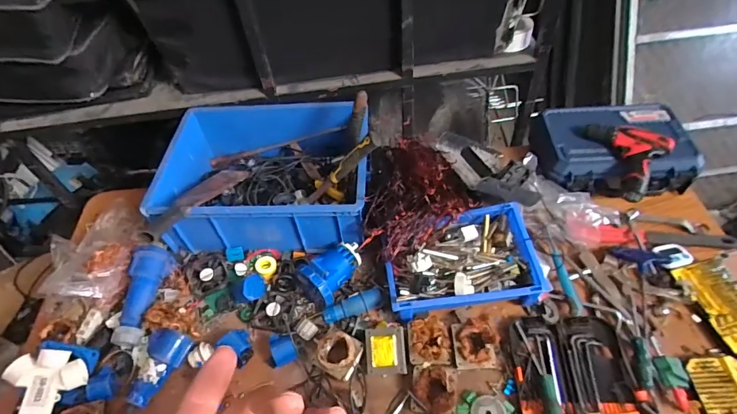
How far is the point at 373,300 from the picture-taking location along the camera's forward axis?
90.3cm

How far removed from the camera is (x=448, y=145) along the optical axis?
1.038 metres

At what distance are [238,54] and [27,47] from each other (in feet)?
1.395

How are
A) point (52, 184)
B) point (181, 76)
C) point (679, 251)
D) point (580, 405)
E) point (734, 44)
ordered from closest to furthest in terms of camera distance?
point (580, 405) < point (679, 251) < point (181, 76) < point (52, 184) < point (734, 44)

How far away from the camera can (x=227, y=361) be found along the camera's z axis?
0.204 meters

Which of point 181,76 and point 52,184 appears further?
point 52,184

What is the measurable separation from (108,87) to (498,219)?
1004mm

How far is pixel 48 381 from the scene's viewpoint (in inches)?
31.01

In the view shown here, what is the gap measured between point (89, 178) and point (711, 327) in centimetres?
201.1

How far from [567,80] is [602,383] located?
65.51 inches

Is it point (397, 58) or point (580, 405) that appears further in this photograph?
point (397, 58)

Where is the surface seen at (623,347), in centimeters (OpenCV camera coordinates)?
(51.9, 28.6, 85.1)

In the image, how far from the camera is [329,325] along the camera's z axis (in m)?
0.887

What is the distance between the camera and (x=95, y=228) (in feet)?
3.570

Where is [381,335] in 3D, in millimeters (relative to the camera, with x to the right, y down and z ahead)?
(25, 251, 820)

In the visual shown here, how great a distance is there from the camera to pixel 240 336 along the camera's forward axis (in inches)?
34.27

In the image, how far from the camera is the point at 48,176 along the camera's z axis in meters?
1.303

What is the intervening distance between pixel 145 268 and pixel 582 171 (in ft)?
3.413

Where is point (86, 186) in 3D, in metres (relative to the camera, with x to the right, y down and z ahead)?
(-1.107, -0.081, 1.644)

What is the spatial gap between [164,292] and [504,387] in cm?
76.3

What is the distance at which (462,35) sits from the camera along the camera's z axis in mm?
1092

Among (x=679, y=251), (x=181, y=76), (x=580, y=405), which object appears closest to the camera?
(x=580, y=405)

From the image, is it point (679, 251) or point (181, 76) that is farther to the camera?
point (181, 76)
